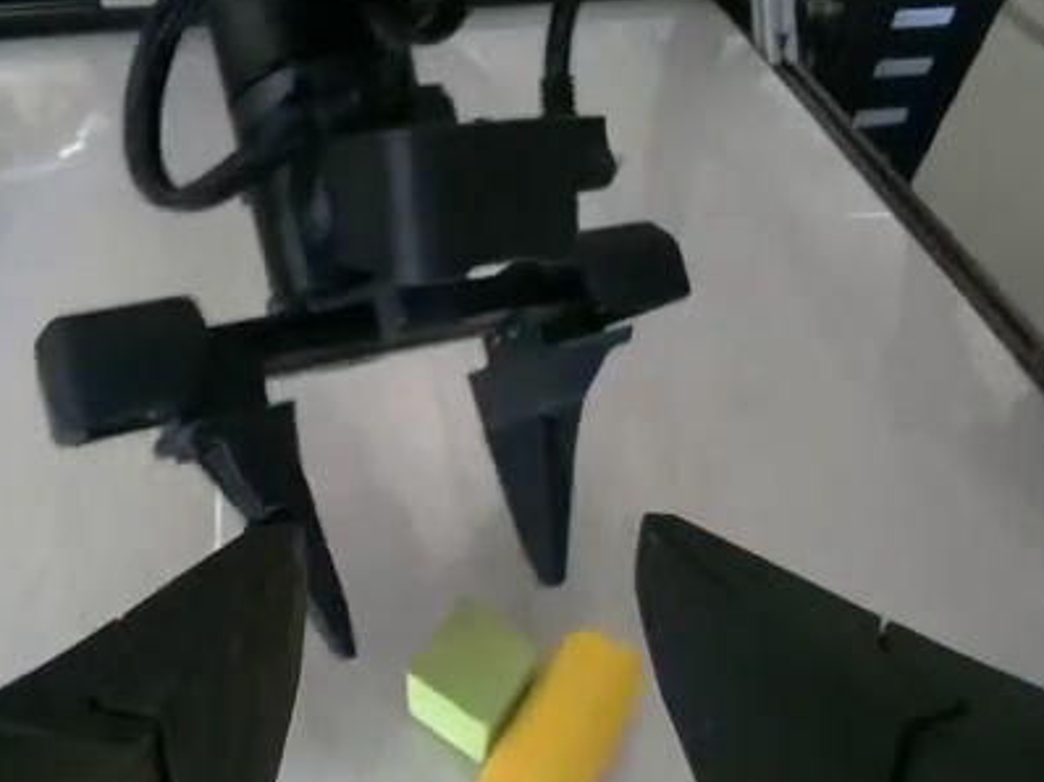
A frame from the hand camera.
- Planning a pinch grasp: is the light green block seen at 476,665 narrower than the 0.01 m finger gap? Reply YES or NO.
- NO
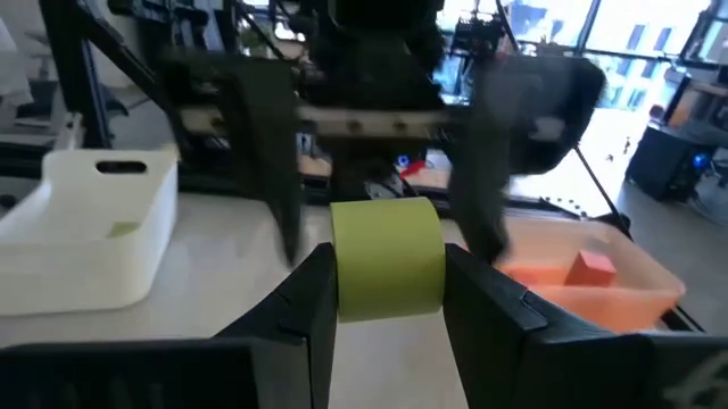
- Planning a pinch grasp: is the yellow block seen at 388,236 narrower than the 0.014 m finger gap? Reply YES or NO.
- NO
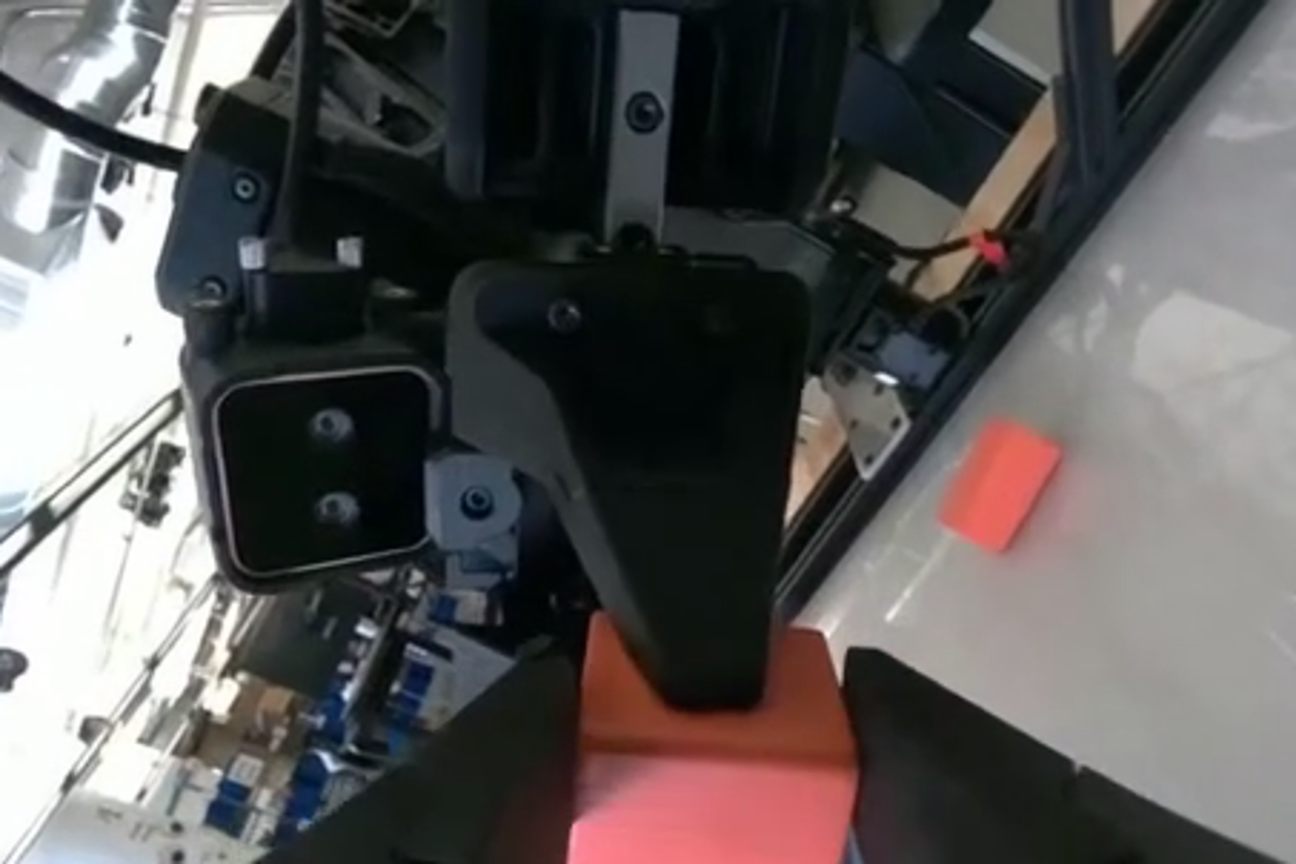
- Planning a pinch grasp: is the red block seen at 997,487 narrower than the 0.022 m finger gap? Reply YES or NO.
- NO
